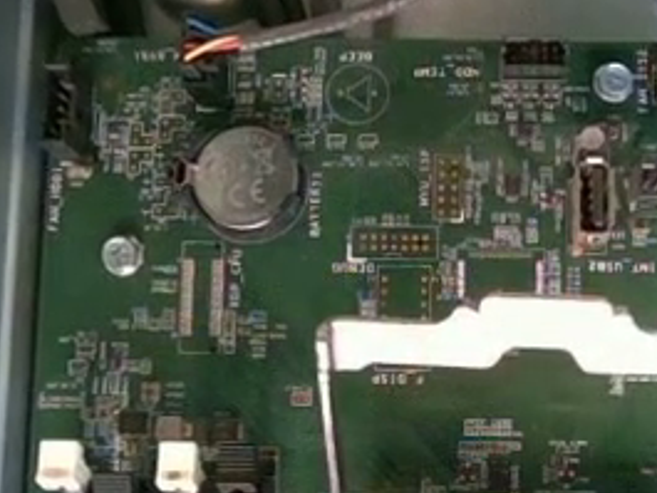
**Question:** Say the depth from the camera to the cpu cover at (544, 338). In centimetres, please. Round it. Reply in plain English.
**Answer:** In this image, the depth of the cpu cover at (544, 338) is roughly 13 cm.

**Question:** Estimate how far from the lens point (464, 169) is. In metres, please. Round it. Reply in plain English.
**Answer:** Point (464, 169) sits 0.19 m from the camera.

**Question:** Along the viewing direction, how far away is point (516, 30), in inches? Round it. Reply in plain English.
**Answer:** Point (516, 30) is at a depth of 8 in.

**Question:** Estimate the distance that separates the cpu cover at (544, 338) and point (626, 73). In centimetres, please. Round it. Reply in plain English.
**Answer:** Between the cpu cover at (544, 338) and point (626, 73), the distance is 8 cm.

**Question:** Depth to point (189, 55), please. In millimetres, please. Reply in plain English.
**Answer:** Looking through the camera, point (189, 55) is about 183 mm away.

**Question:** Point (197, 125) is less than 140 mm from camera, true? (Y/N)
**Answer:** N

